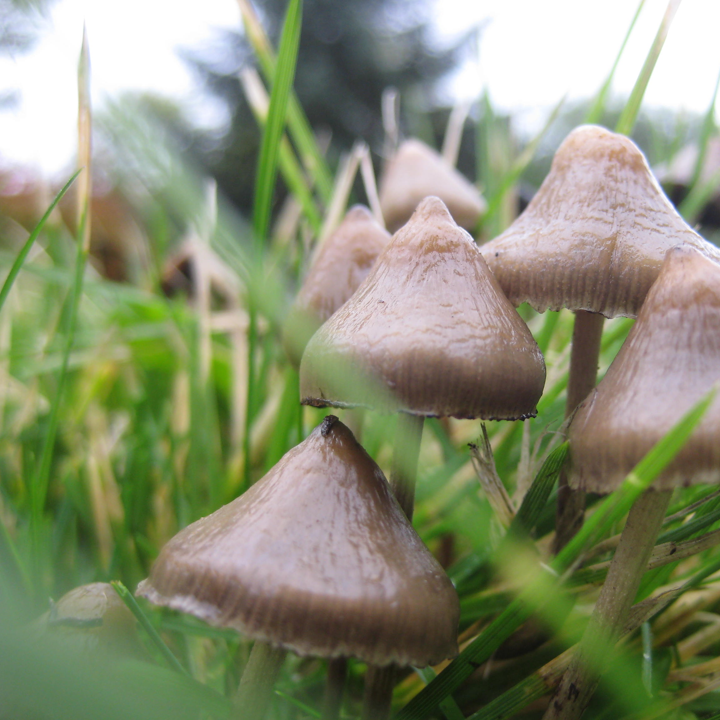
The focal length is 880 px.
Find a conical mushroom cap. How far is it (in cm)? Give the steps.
Pixel: (316, 562)
Edges: (177, 534), (454, 591)
Size in the image = sqrt((454 - 177)**2 + (591 - 534)**2) = 283 px
Real size ~ 2.4 cm
Depth = focal length * real size / size in the image = 880 * 2.4 / 283 = 7.5 cm
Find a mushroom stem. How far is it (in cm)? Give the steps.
Pixel: (574, 398)
Edges: (557, 552), (587, 312)
Size in the image = sqrt((587 - 557)**2 + (552 - 312)**2) = 242 px
Real size ~ 2.7 cm
Depth = focal length * real size / size in the image = 880 * 2.7 / 242 = 9.8 cm
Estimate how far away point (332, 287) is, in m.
0.11
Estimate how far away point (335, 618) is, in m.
0.07
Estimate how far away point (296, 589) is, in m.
0.07
